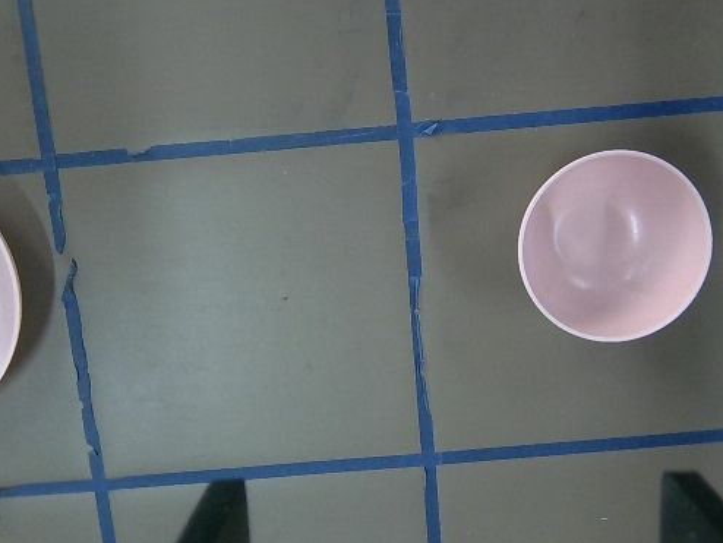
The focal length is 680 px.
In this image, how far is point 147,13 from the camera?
44.9cm

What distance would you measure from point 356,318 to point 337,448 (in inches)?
3.93

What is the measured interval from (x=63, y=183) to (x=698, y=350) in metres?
0.46

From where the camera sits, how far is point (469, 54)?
1.457ft

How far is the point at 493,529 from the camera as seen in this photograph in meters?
0.51

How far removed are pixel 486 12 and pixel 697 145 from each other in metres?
0.17

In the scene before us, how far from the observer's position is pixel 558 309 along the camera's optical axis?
1.422ft

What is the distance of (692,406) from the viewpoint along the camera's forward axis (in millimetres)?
486

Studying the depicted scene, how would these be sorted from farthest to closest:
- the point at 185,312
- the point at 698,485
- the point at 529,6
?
the point at 185,312, the point at 529,6, the point at 698,485

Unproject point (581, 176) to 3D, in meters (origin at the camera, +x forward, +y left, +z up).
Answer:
(0.438, -0.145, 0.063)

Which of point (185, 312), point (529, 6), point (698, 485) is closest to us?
point (698, 485)

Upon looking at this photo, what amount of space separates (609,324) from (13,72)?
0.43 meters

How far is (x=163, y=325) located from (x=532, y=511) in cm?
30.3

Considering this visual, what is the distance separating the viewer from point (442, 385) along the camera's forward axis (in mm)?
492

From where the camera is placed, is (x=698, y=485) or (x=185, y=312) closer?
(x=698, y=485)

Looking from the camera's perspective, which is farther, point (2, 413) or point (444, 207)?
point (2, 413)

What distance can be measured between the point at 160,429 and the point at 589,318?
1.031ft

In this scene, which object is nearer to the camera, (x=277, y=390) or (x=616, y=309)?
(x=616, y=309)

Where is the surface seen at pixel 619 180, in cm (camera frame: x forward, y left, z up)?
(43.5, -16.9, 5.9)

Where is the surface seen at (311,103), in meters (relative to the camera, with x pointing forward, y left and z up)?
(0.455, 0.034, 0.113)

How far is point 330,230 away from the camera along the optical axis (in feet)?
1.55

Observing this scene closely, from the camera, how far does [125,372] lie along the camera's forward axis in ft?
1.64

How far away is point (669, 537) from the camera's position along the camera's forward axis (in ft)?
0.46
